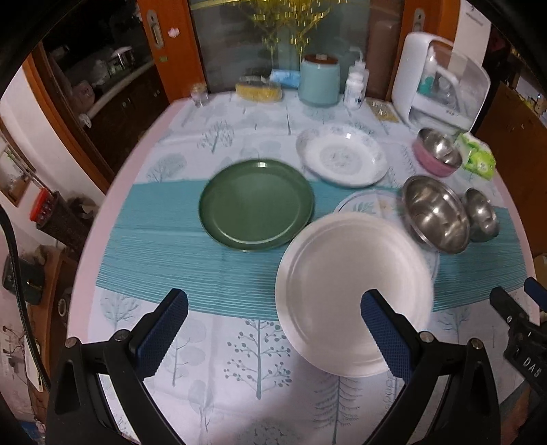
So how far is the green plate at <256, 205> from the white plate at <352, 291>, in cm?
~19.0 cm

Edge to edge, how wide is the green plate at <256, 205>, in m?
~0.179 m

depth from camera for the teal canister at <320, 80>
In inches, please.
~16.3 in

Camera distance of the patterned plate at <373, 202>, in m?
~0.327 m

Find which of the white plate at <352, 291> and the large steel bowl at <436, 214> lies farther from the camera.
the large steel bowl

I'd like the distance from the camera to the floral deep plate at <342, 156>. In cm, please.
~37.9 cm

